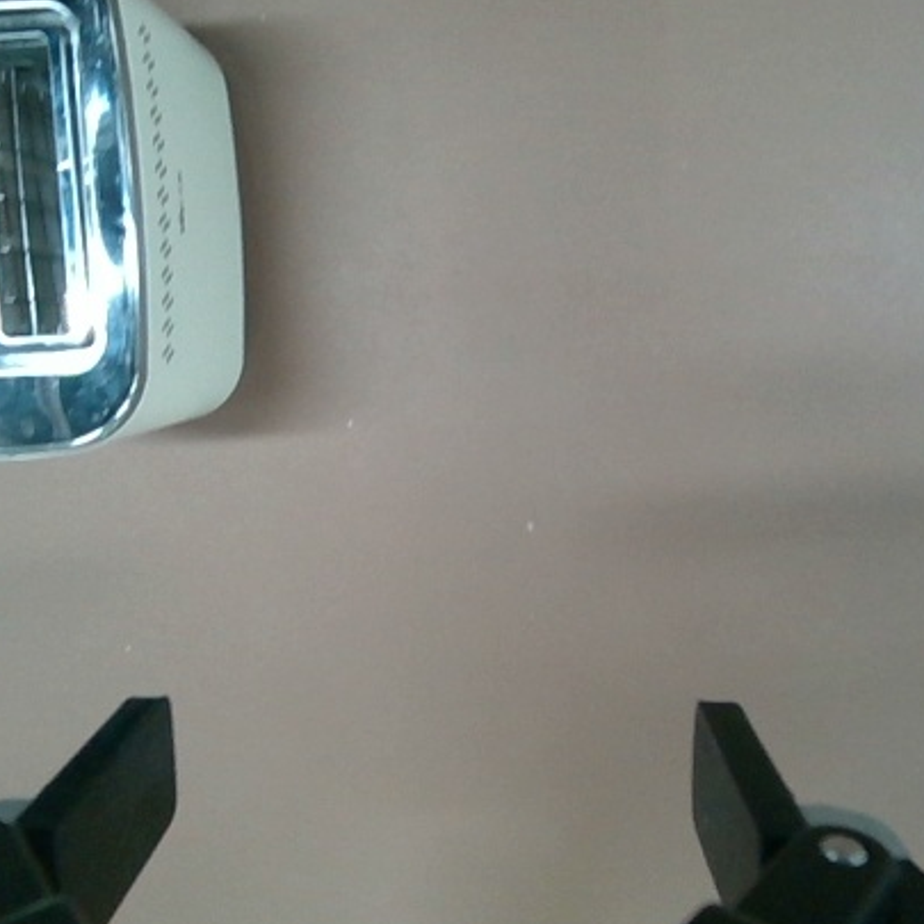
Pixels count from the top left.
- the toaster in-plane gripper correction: 0.22 metres to the left and 0.18 metres up.
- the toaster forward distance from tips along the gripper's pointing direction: 0.29 metres.
